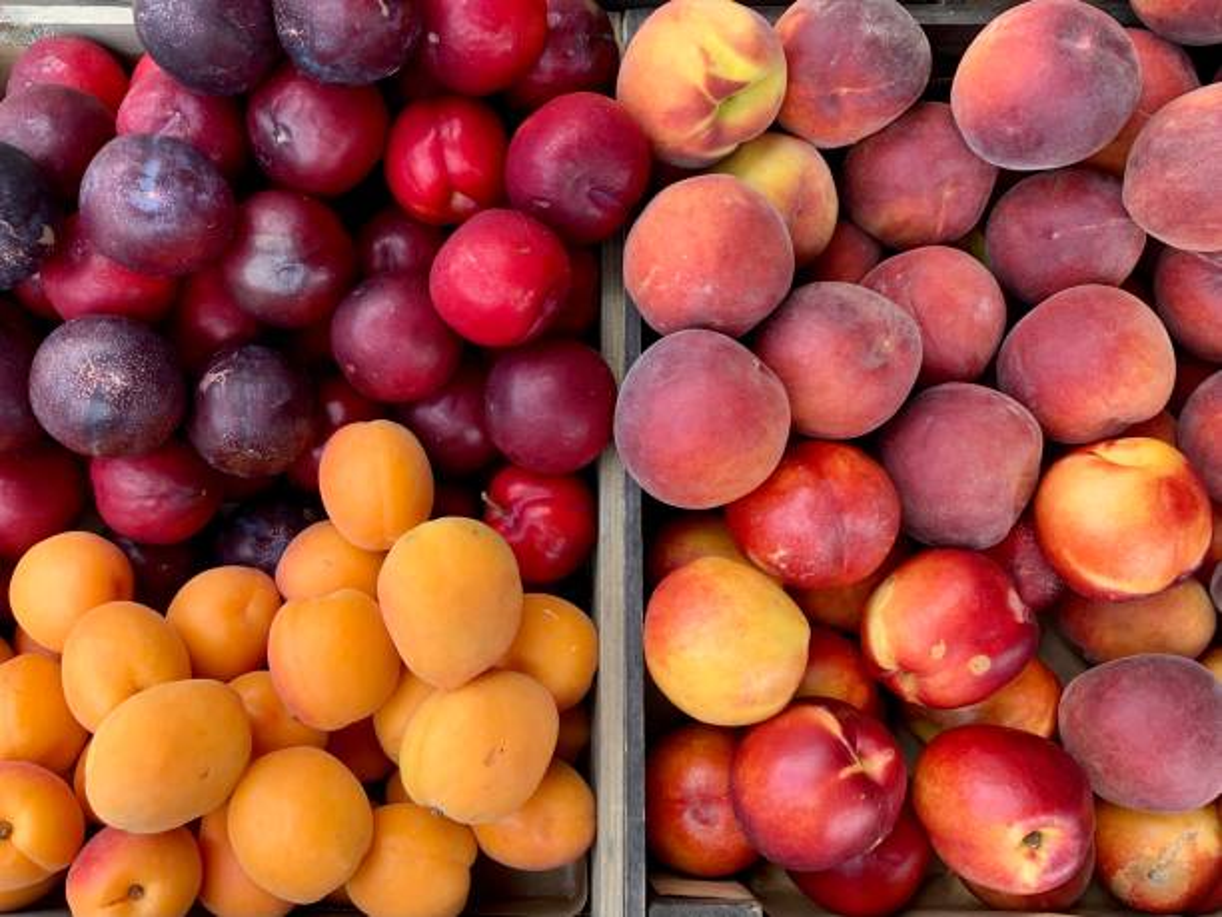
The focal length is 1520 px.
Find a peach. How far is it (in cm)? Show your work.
Location: (1123, 518)
Endpoints: (1035, 522), (1211, 514)
Size in pixels = sqrt((1211 - 1035)^2 + (522 - 514)^2) = 176 px
Actual size ≈ 6.5 cm
Depth = focal length * actual size / size in pixels = 1520 * 6.5 / 176 = 56.1 cm
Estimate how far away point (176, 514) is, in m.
0.60
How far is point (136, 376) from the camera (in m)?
0.56
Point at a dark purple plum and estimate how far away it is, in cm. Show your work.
Location: (106, 386)
Endpoints: (32, 366), (184, 408)
Size in pixels = sqrt((184 - 32)^2 + (408 - 366)^2) = 158 px
Actual size ≈ 5.8 cm
Depth = focal length * actual size / size in pixels = 1520 * 5.8 / 158 = 55.8 cm
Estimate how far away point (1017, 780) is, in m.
0.53
